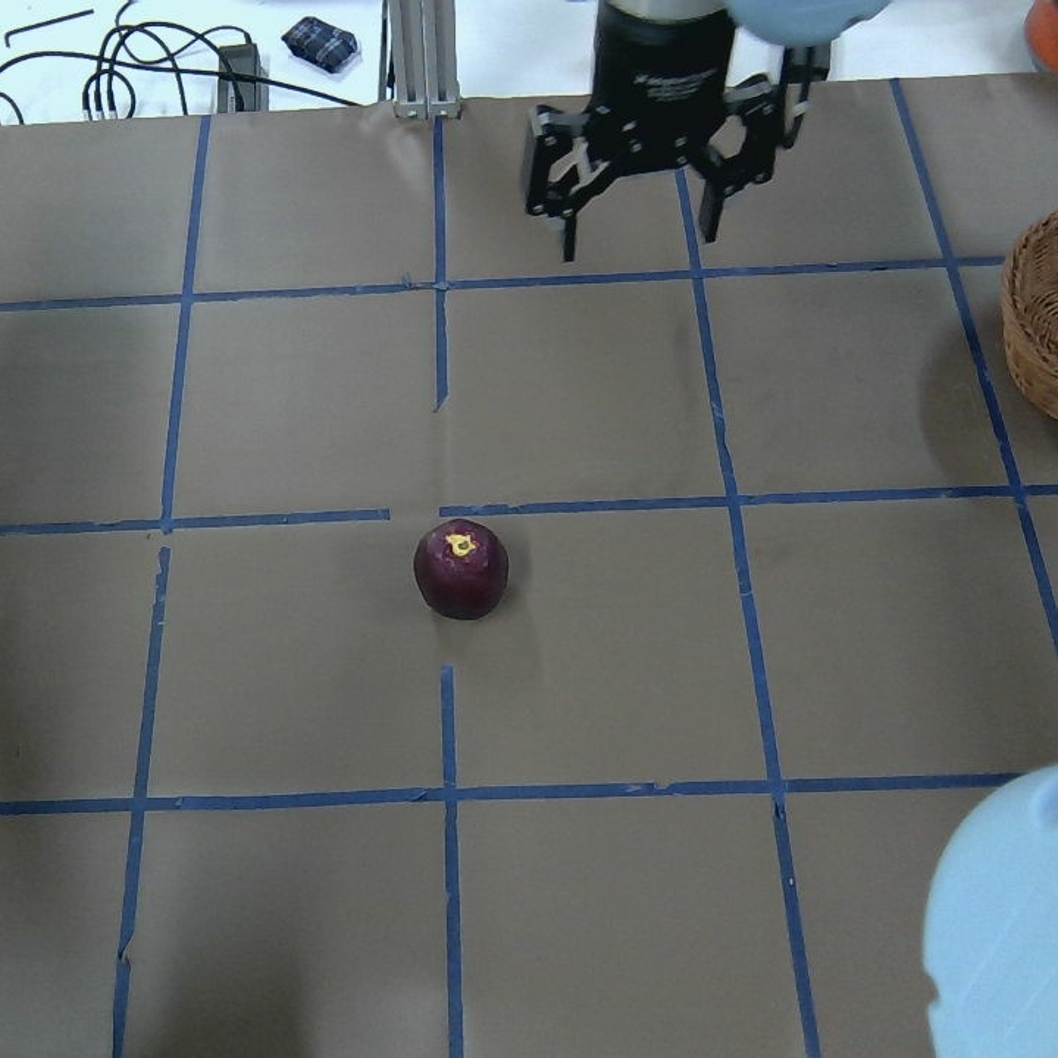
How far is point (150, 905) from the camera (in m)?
0.765
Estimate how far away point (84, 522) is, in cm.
90.2
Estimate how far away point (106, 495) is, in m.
0.909
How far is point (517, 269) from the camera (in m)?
0.987
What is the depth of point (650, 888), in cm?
74.8
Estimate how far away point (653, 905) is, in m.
0.745
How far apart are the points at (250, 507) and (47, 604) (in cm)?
18.8
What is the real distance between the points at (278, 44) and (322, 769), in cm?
88.4
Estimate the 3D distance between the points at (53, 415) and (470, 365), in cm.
38.8
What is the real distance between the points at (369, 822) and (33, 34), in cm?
107.7
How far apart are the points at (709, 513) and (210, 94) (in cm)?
77.1
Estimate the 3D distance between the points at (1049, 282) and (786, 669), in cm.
44.3
